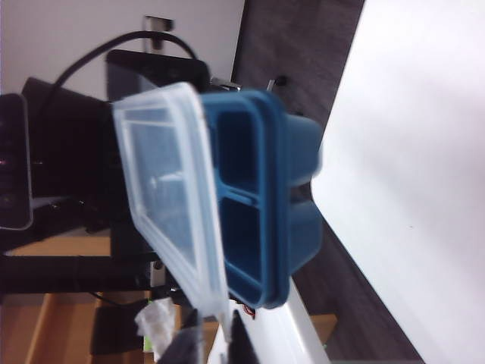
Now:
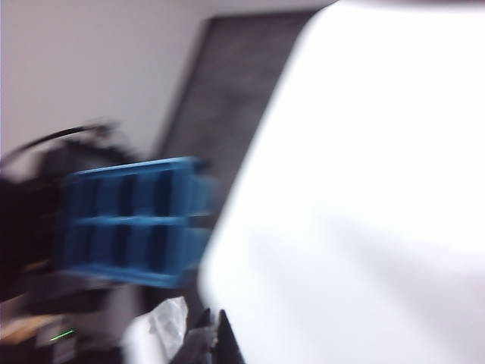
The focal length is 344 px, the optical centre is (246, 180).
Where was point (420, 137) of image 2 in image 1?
out of view
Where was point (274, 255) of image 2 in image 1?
[387, 167]
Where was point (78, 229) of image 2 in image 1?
moved
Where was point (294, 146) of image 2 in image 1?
[407, 23]
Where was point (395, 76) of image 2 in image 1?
out of view
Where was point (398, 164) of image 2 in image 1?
out of view
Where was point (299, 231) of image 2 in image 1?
[422, 134]
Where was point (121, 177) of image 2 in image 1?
moved
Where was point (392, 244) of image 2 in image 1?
out of view
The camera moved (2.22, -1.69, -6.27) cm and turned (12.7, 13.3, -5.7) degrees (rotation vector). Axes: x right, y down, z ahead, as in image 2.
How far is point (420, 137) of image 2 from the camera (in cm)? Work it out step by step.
Match in image 1: out of view, so can't triangulate
Depth by eye ≈ 31.9 cm
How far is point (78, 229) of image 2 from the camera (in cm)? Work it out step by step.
Match in image 1: it moved, so can't triangulate
Depth by eye ≈ 22.6 cm
